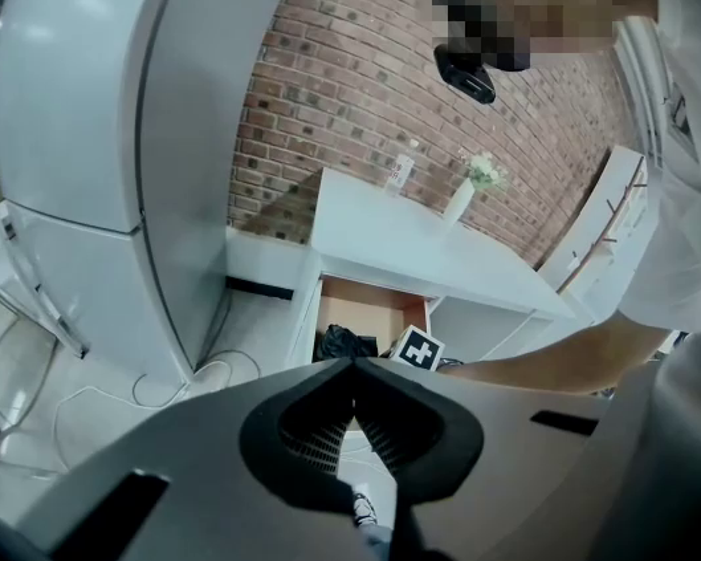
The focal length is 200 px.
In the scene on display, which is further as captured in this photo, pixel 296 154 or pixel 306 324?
pixel 296 154

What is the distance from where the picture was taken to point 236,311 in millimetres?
926

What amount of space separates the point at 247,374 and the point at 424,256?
0.808 meters

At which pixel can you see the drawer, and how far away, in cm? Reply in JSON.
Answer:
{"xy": [369, 308], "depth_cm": 54.9}

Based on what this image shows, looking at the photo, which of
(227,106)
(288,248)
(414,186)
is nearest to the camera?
(227,106)

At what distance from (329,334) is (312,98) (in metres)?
0.757

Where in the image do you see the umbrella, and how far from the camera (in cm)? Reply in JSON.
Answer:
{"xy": [341, 345], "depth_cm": 36.9}

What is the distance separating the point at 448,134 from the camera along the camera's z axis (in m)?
0.660

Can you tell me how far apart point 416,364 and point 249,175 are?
84.0 centimetres

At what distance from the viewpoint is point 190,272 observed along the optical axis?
19.75 inches

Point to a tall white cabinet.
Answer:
[84,124]

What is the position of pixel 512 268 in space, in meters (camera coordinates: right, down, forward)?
(0.677, -0.036, 0.715)

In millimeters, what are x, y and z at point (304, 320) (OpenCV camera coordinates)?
(-103, 90, 444)

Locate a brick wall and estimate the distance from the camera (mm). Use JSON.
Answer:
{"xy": [361, 84], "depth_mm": 516}

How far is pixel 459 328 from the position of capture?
65.4cm

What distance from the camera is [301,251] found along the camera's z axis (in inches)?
36.82

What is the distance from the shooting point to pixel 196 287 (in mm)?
575

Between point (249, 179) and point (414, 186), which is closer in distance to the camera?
point (249, 179)

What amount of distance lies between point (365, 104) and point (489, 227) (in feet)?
3.058

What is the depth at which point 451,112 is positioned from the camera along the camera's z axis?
59.6 centimetres

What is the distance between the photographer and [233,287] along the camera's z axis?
1012mm
